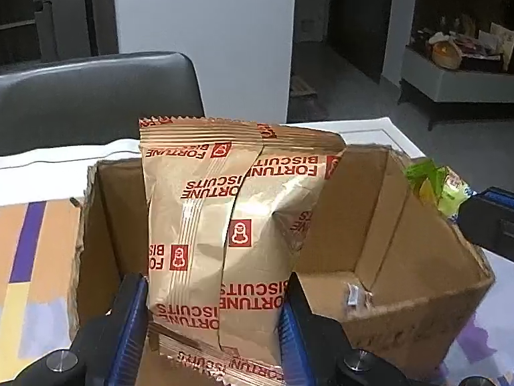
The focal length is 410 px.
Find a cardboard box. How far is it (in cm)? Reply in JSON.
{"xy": [372, 236], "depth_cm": 34.0}
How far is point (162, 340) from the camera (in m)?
0.11
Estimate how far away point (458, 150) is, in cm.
196.2
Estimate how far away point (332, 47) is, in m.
3.34
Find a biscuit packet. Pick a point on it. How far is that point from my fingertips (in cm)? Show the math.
Where the fingertips would meet: pixel (208, 286), depth: about 13.1 cm
Biscuit packet: pixel (234, 191), depth: about 10.4 cm
Forward = object depth - fingertip depth = 10.4 - 13.1 = -2.7 cm
Right of the fingertips: about 0.7 cm
Down from the fingertips: about -3.2 cm
Total distance = sqrt(forward^2 + right^2 + down^2) = sqrt((-2.7)^2 + 0.7^2 + (-3.2)^2) = 4.2 cm
